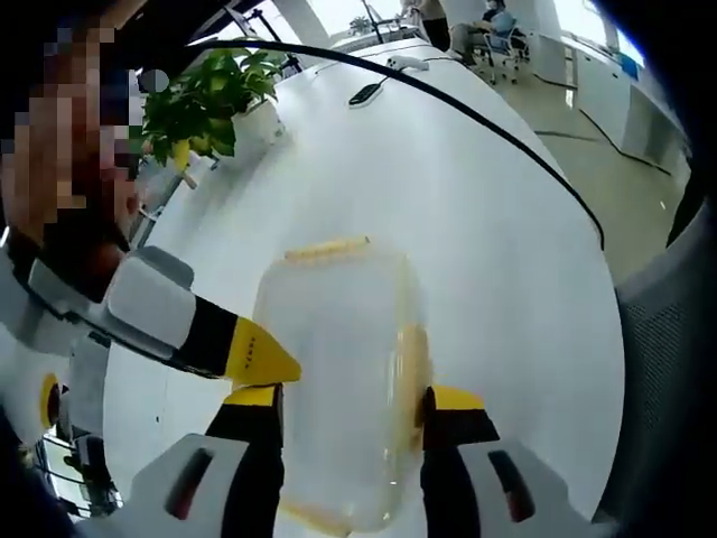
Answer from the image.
Prompt: How much distance separates the camera from the surface at <437, 233>? A rough figure will do.
Response: about 22 centimetres

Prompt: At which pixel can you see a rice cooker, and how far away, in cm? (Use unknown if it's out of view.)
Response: unknown

Prompt: Report the point-to-point distance between the container located at <337, 370> and the surface at <443, 315>. A rough figure will do. (Use unknown if it's out of view.)
Response: about 10 centimetres

